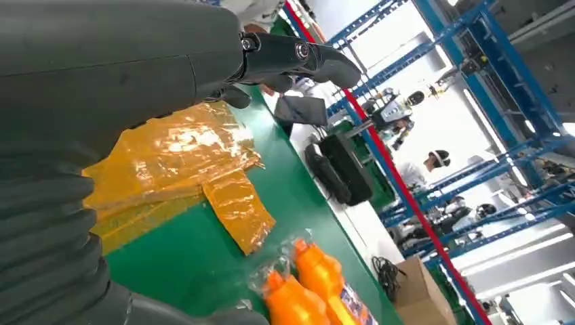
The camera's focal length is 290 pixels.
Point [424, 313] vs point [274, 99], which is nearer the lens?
point [424, 313]
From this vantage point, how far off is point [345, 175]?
approximately 98.7 centimetres
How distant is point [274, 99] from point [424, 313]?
approximately 78.9 centimetres
